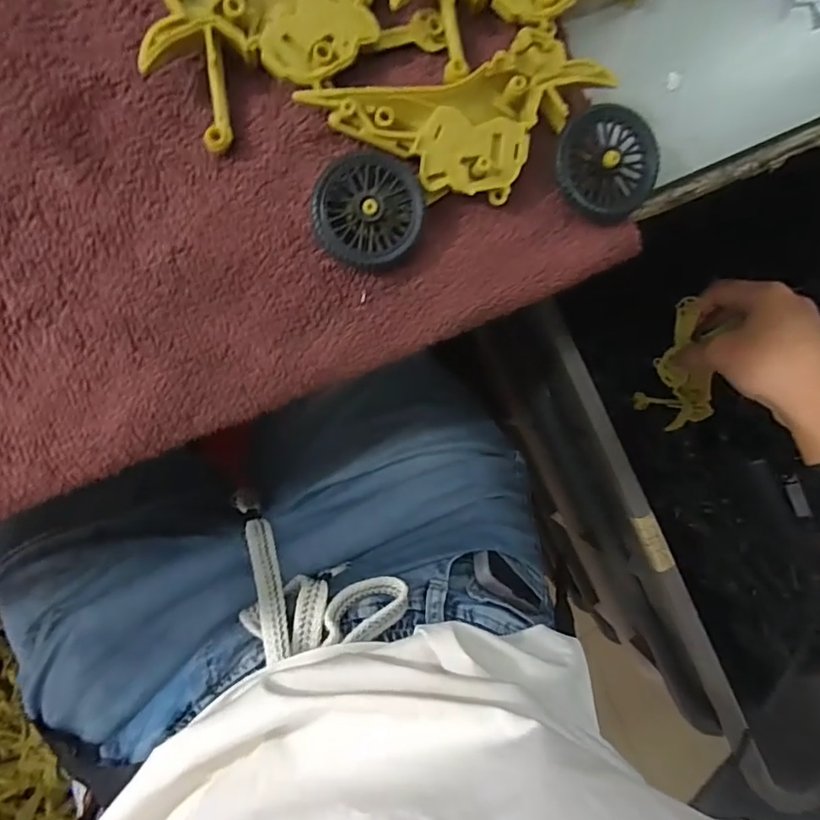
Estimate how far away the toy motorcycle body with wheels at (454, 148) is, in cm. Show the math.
Edges: (310, 207), (656, 138)
Physical span ≈ 12.4 cm
Apparent span = √((656 − 310)² + (207 − 138)²) = 353 px
Focal length ≈ 540 px
Depth = focal length × physical span / apparent span = 540 × 12.4 / 353 = 19.0 cm
